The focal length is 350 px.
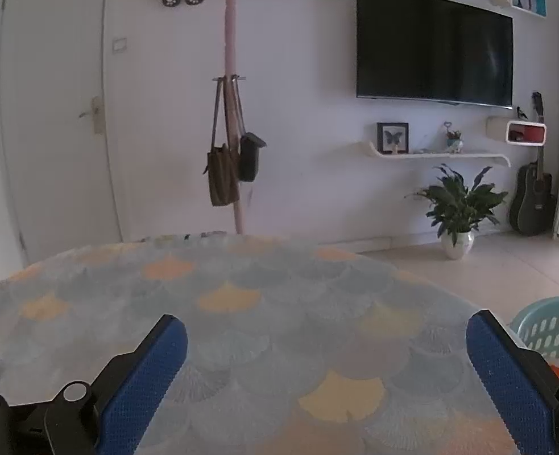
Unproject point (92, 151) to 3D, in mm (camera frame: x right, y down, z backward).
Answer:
(-1029, -396, -1684)

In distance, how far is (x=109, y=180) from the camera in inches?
68.90

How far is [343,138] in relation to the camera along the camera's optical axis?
1.768 meters

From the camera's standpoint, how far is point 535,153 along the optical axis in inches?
73.61

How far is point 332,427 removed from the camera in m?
0.182

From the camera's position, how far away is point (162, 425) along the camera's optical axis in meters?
0.185

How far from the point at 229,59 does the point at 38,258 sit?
170.7 centimetres

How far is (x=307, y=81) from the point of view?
164.5 centimetres

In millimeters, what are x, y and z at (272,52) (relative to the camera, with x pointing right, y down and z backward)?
(-58, -859, -1576)

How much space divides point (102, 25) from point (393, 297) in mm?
1917

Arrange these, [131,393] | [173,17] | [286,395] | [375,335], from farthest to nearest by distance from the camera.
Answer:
1. [173,17]
2. [375,335]
3. [286,395]
4. [131,393]

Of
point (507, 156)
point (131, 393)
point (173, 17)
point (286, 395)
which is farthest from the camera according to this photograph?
point (507, 156)

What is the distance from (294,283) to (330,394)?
0.146m

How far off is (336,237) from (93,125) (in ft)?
4.909

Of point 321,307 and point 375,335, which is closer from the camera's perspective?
point 375,335

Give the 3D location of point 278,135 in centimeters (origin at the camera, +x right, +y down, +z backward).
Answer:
(-0.9, -46.4, -173.4)

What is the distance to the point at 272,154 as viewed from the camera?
69.58 inches

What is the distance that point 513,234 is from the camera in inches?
79.57

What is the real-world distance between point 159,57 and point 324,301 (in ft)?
5.480

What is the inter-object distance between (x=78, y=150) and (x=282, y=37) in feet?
4.060

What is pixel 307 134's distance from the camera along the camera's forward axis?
1.744 metres

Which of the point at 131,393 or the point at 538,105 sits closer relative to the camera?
the point at 131,393

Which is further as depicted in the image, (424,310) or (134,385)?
(424,310)
